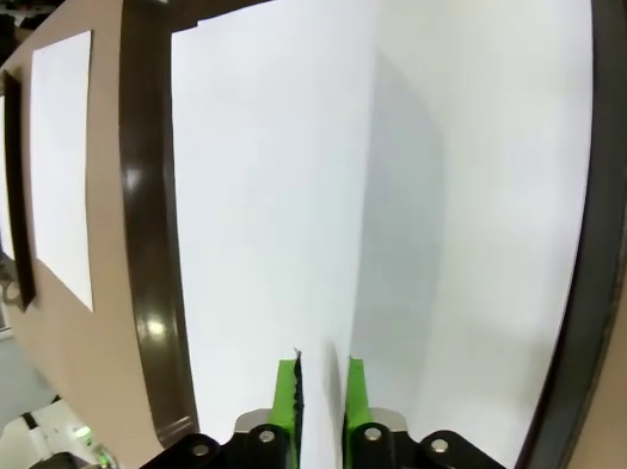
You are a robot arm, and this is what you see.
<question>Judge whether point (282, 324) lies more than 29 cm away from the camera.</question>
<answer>no</answer>
